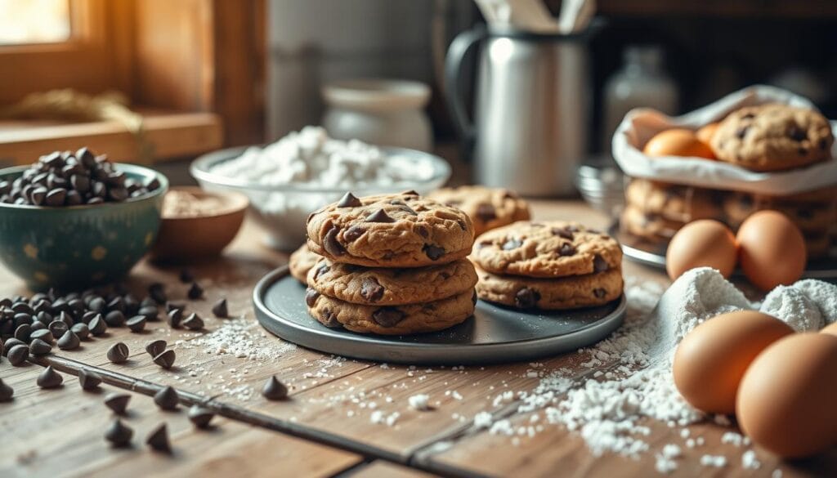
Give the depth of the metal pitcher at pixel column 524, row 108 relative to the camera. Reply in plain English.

Its depth is about 1090 mm.

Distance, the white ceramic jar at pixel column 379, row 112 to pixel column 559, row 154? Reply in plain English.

That's roughly 149 mm.

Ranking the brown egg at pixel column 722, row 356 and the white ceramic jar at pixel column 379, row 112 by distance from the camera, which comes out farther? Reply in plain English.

I'd go with the white ceramic jar.

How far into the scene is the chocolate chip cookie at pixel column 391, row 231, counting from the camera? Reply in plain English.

I'd estimate 706 mm.

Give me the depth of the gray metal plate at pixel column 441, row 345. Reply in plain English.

I'd say 705 mm.

